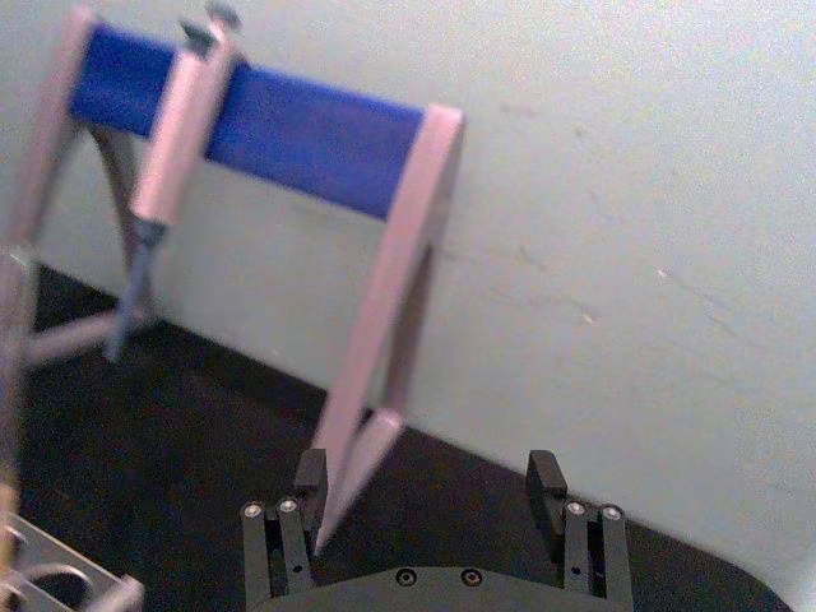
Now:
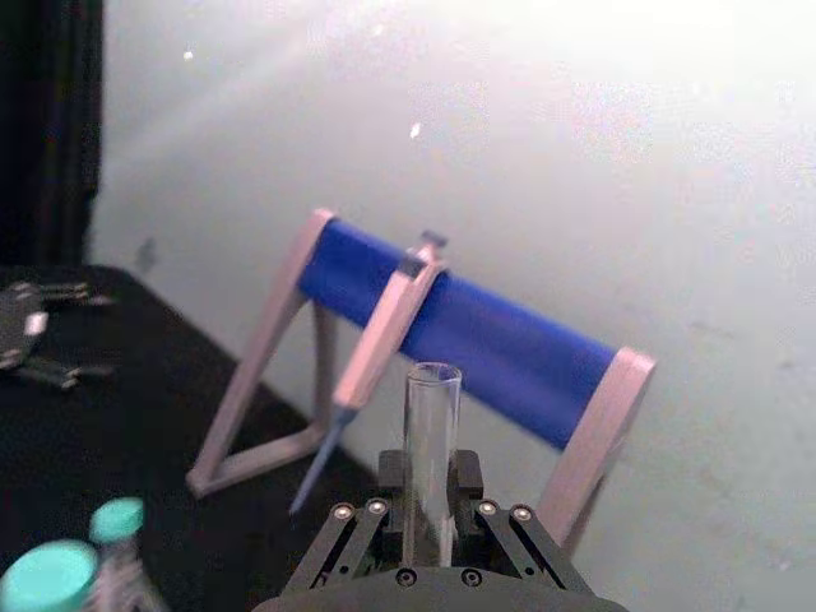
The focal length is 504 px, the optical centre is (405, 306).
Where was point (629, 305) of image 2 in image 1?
[441, 100]
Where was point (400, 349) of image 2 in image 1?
[208, 154]
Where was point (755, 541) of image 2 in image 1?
[564, 302]
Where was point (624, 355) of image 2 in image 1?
[432, 110]
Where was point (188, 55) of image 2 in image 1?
out of view
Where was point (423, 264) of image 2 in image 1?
[214, 41]
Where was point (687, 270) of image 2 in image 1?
[491, 54]
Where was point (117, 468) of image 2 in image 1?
out of view
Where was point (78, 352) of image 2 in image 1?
out of view
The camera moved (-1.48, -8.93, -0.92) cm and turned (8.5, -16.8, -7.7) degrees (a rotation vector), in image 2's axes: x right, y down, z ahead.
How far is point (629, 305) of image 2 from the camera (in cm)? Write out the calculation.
In image 1: (441, 100)
Lens distortion: small
Corrected for the turn = (441, 100) rotated by (-8.5, 16.8, 7.7) degrees = (615, 188)
Disparity in y = 188 - 305 = -117 px
Pixels from centre = 188 - 306 = -118 px
Depth = (focal length · move down - pixels from centre · move ahead) / disparity = (504 · (-8.93) - (-118) · (-0.92)) / (-117) = (-4500.72 - 108.56) / (-117) = -4609.28 / (-117) = 39.4 cm
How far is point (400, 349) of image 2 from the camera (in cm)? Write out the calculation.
In image 1: (208, 154)
Lens distortion: small
Corrected for the turn = (208, 154) rotated by (-8.5, 16.8, 7.7) degrees = (383, 226)
Disparity in y = 226 - 349 = -123 px
Pixels from centre = 226 - 306 = -80 px
Depth = (focal length · move down - pixels from centre · move ahead) / disparity = (504 · (-8.93) - (-80) · (-0.92)) / (-123) = (-4500.72 - 73.6) / (-123) = -4574.32 / (-123) = 37.2 cm
